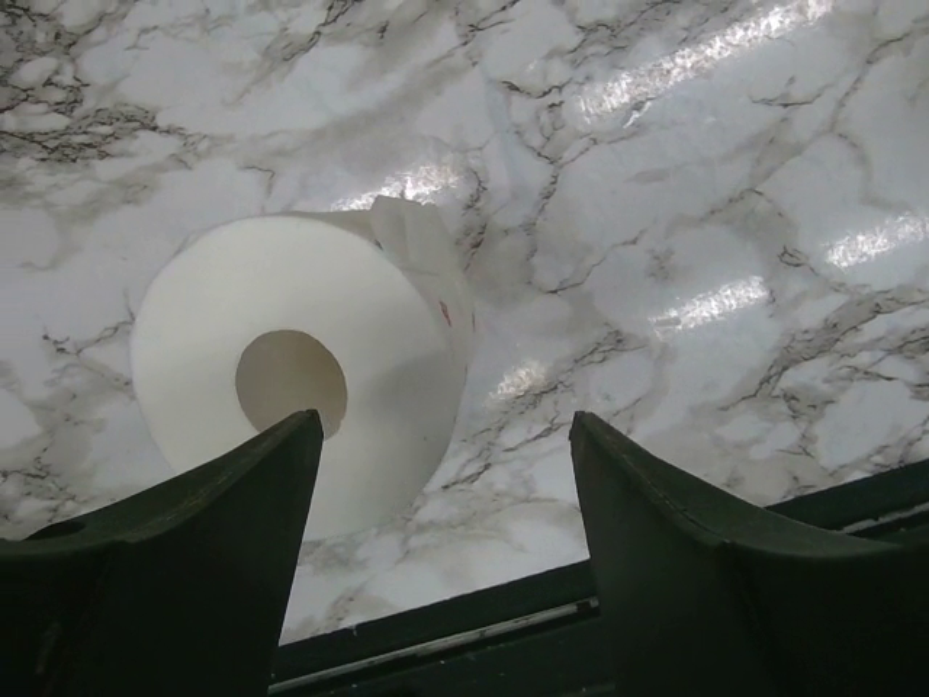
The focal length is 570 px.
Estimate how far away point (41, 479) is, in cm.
32.8
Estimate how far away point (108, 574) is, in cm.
6.3
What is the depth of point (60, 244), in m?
0.29
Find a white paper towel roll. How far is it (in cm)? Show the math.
Pixel: (334, 312)
Endpoints: (282, 215), (333, 535)
Size in pixels = sqrt((333 - 282)**2 + (535 - 215)**2) = 324 px
True size ~ 10.5 cm
Distance from the camera = focal length * true size / size in pixels = 570 * 10.5 / 324 = 18.5 cm
